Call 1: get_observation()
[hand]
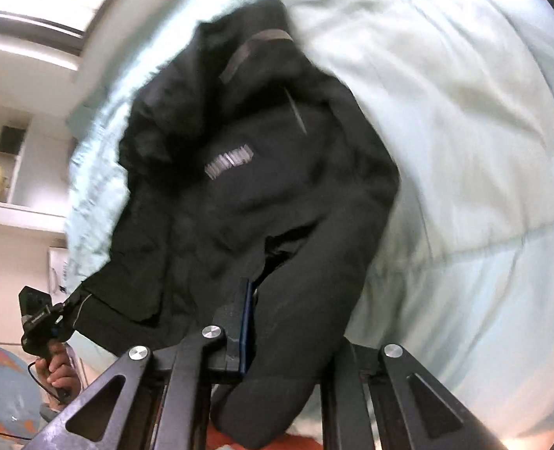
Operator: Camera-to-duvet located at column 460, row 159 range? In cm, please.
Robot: 15.9 centimeters or so.
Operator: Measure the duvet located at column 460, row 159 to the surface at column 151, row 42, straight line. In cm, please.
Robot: roughly 90.3 centimeters
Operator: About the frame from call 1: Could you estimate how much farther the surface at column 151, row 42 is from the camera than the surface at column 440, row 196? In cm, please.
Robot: Around 38.5 centimeters deeper.
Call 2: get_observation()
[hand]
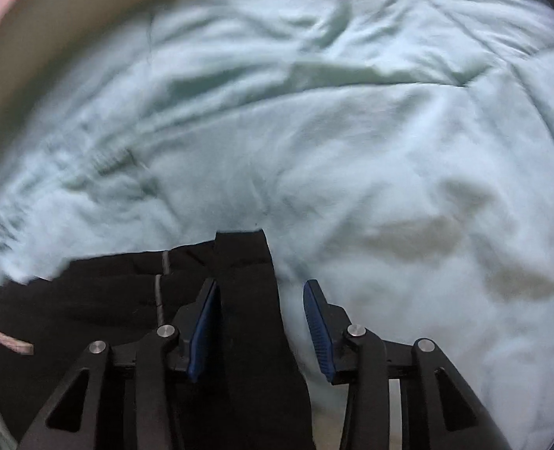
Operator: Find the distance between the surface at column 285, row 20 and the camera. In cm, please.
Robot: About 14.3 centimeters from the camera.
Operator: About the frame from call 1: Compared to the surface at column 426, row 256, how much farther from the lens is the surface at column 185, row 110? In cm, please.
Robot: The surface at column 185, row 110 sits 13.7 centimeters further back.
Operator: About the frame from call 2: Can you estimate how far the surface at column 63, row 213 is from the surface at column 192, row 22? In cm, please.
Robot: ~24.2 centimeters
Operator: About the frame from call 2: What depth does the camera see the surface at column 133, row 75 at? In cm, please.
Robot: The camera is 17.5 centimeters from the surface at column 133, row 75.
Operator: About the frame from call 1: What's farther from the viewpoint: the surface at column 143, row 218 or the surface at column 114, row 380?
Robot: The surface at column 143, row 218 lies farther out.
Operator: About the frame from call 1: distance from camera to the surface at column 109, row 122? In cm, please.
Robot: The surface at column 109, row 122 sits about 65.4 centimeters away.
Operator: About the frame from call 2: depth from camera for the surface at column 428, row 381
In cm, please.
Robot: Close to 5.1 centimeters.
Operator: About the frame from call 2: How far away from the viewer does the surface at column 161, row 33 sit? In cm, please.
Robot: Approximately 16.4 centimeters.
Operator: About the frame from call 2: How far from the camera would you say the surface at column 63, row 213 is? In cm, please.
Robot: About 18.7 centimeters from the camera.
